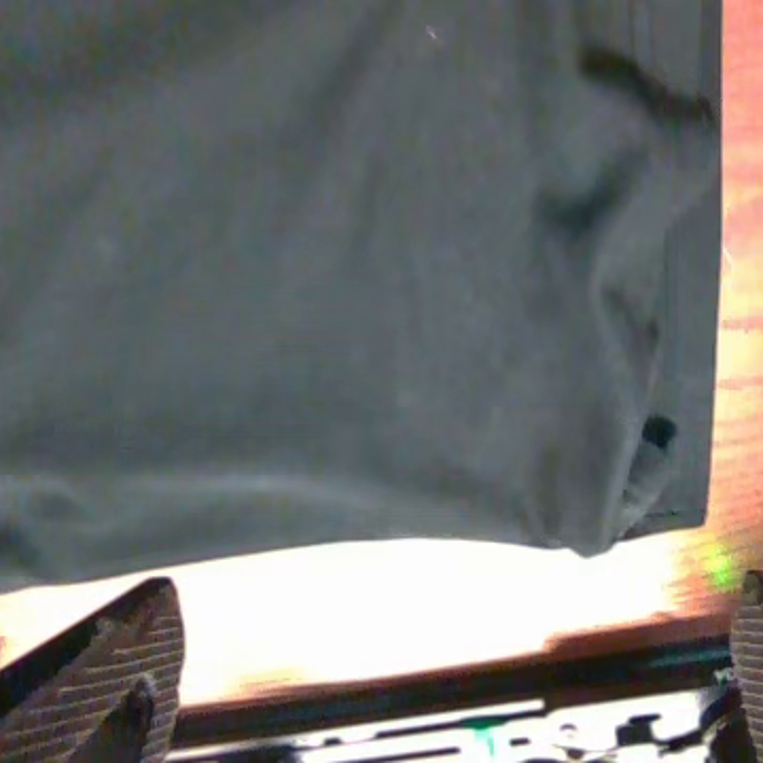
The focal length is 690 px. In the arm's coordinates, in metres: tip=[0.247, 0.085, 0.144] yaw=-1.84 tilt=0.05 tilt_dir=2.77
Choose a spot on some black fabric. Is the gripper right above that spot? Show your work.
Black fabric: pixel (227, 253)
Spot straight below the gripper: (459, 269)
Gap right in the image ≈ -0.079 m
Gap up in the image ≈ 0.005 m
Image right, in the arm's axes = (cos(yaw), sin(yaw)) = (cos(-1.84), sin(-1.84)) = (-0.266, -0.964)
Image up, in the arm's axes = (-sin(yaw), cos(yaw)) = (0.964, -0.266)
Move = gap right × image right + gap up × image up = -0.079 × (-0.266, -0.964) + 0.005 × (0.964, -0.266) = (0.026, 0.075) m
Goal = tip + move = (0.247, 0.085) + (0.026, 0.075) = (0.273, 0.160) m
Distance to move = √(0.026² + 0.075²) = 0.079 m
Lined up (within 0.02 m)? 0.079 ≥ 0.02, so no
